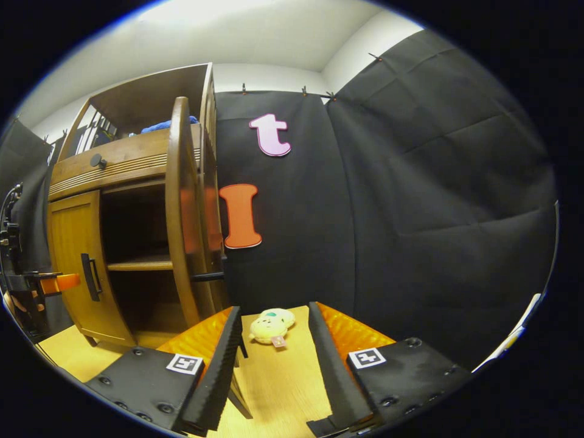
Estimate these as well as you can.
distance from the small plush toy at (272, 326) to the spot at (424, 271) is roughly 62.8 cm
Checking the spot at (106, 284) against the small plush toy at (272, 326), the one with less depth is the spot at (106, 284).
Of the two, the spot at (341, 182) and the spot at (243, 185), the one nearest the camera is the spot at (243, 185).
